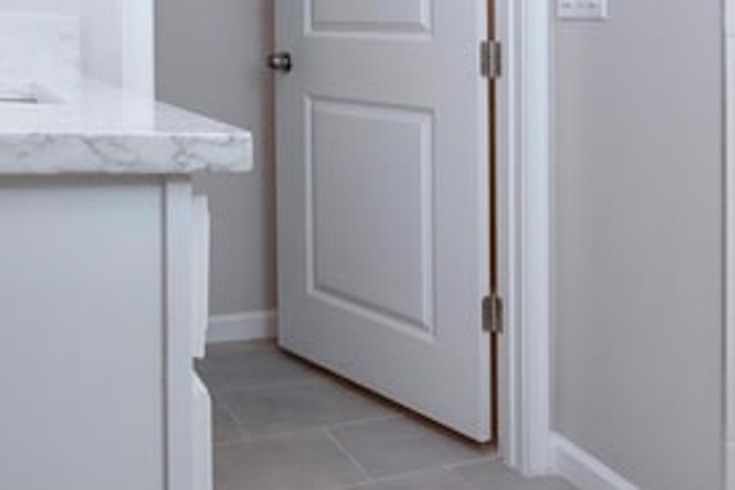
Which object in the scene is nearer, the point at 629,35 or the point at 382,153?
the point at 629,35

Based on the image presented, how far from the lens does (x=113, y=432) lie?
64 cm

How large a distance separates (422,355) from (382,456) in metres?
0.29

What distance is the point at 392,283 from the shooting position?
8.27 feet

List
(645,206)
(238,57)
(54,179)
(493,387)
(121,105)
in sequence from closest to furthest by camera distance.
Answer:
(54,179), (121,105), (645,206), (493,387), (238,57)

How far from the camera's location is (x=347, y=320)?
2.71m

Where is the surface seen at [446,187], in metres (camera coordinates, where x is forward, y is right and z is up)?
(2.31, 0.18, 0.13)

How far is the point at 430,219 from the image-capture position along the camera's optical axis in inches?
93.8

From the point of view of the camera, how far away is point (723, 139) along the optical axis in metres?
1.63

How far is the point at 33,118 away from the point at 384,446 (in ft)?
5.78

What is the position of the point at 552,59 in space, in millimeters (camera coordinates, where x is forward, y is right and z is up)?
(2071, 390, 390)

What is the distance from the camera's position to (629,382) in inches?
75.9

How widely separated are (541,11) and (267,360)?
1.43m

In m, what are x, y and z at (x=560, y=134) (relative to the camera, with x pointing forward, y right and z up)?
(2.07, 0.40, 0.23)

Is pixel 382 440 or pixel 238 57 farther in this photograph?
pixel 238 57

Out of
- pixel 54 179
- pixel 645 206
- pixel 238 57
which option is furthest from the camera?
pixel 238 57

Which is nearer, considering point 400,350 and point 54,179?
point 54,179

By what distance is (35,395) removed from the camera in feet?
2.02

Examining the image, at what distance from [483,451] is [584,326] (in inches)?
16.6

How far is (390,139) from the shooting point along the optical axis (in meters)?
2.48

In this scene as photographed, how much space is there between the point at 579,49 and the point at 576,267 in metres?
0.45

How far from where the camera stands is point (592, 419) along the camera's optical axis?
2054 millimetres

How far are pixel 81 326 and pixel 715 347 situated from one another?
1.32 metres
